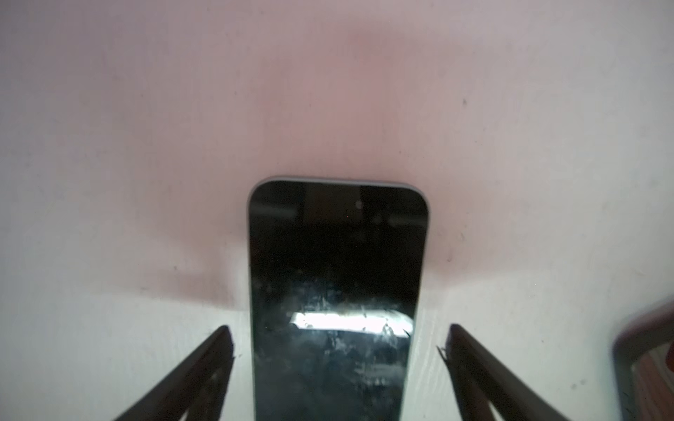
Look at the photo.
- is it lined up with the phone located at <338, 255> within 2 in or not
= yes
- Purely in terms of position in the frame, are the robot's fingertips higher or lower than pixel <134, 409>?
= higher
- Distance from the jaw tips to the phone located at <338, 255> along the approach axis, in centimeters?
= 1.8
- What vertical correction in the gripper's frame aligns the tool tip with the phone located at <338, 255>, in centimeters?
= up: 2.6
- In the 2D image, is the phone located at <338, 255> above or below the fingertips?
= above
